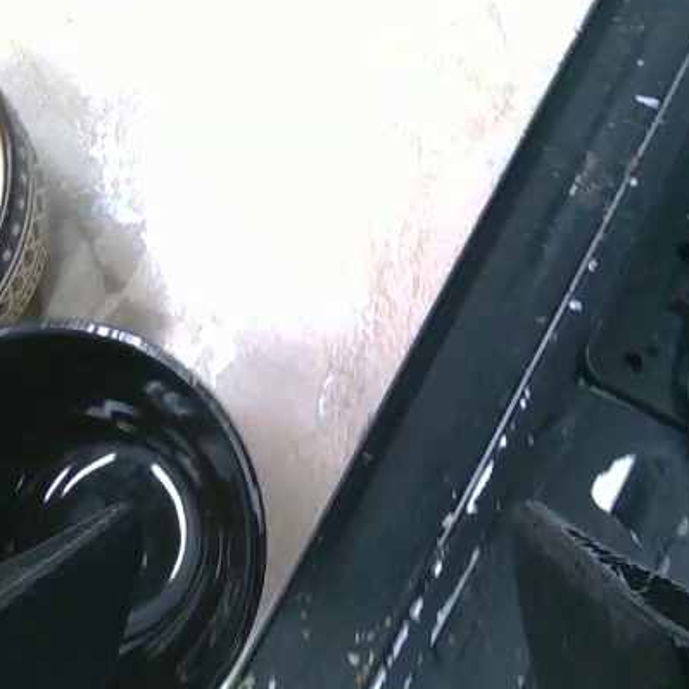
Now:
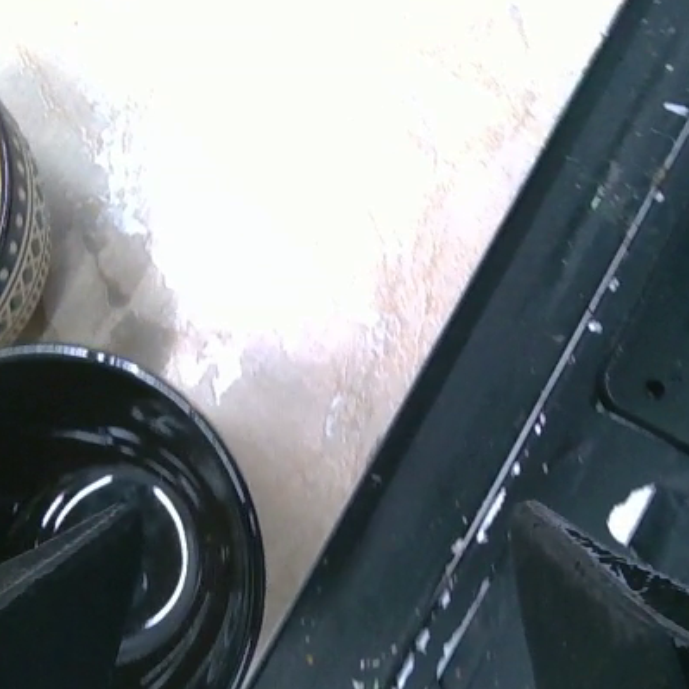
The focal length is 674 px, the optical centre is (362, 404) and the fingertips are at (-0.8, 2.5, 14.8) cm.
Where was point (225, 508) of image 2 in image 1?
[226, 484]
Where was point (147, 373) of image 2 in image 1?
[153, 348]
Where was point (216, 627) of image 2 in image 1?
[215, 601]
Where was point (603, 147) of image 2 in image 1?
[579, 138]
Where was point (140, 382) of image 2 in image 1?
[146, 357]
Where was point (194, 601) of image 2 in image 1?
[193, 575]
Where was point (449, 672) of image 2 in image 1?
[443, 639]
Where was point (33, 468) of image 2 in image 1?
[37, 445]
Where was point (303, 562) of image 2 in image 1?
[299, 537]
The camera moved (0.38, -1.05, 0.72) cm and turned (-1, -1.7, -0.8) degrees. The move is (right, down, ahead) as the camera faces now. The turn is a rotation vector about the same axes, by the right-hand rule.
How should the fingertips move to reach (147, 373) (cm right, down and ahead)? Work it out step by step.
Match in image 1: (153, 348)
Lens distortion: small
Without the rotation = (153, 348) rotated by (1, 1.7, 0.8) degrees = (175, 334)
Disparity in y = 334 - 373 = -39 px
Pixels from centre = 334 - 404 = -70 px
Depth = (focal length * move down - pixels from centre * move ahead) / disparity = (674 * (-1.05) - (-70) * 0.72) / (-39) = (-707.7 - (-50.4)) / (-39) = -657.3 / (-39) = 16.9 cm
Right of the camera = (x - centre x) * depth / focal length = (147 - 362) * 16.9 / 674 = -5.4 cm
Down from the camera = (y - centre y) * depth / focal length = (373 - 404) * 16.9 / 674 = -0.8 cm
Offset = (right, down, depth) - fingertips = (-5.4, -0.8, 16.9) - (-0.8, 2.5, 14.8) = (-4.6, -3.3, 2.1) cm
Between the fingers? no
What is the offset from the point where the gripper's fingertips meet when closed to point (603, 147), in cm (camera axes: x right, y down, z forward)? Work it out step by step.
Match in image 1: (579, 138)
Lens distortion: small
Without the rotation = (579, 138) rotated by (1, 1.7, 0.8) degrees = (607, 125)
Disparity in y = 125 - 147 = -22 px
Pixels from centre = 125 - 404 = -279 px
Depth = (focal length * move down - pixels from centre * move ahead) / disparity = (674 * (-1.05) - (-279) * 0.72) / (-22) = (-707.7 - (-200.88)) / (-22) = -506.82 / (-22) = 23.0 cm
Right of the camera ~ 8.3 cm
Down from the camera ~ -8.9 cm
Offset = (right, down, depth) - fingertips = (8.3, -8.9, 23.0) - (-0.8, 2.5, 14.8) = (9.1, -11.4, 8.2) cm
Between the fingers? no
